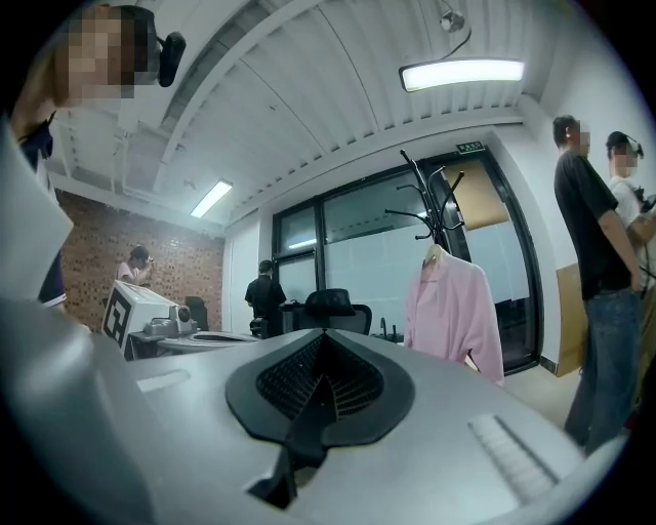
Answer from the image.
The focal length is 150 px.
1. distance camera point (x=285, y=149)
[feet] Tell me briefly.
Depth: 5.5 ft.
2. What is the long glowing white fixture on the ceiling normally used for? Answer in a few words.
Lighting the room
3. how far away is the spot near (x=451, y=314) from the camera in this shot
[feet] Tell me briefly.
The camera is 1.3 ft from the spot near (x=451, y=314).
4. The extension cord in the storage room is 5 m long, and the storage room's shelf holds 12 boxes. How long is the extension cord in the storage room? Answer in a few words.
5 m
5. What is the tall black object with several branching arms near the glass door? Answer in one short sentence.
It is a coat rack.
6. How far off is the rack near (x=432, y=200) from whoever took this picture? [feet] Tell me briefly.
About 1.9 ft.
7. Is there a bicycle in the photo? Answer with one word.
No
